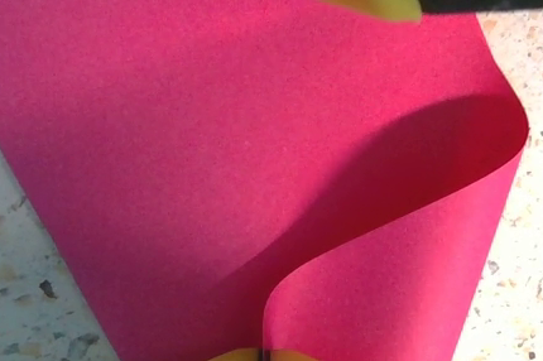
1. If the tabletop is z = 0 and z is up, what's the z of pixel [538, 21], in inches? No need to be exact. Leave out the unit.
0
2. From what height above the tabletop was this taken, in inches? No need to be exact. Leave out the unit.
4
